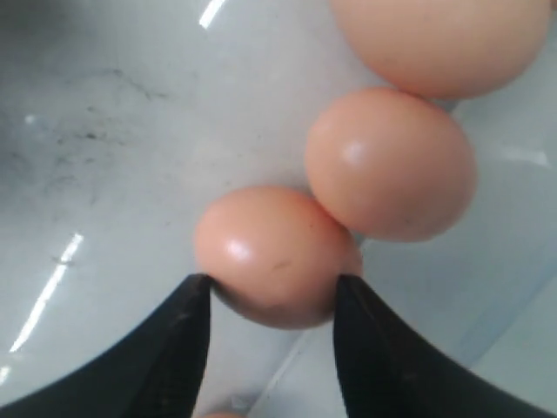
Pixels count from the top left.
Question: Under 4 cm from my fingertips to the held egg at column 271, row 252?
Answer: Yep.

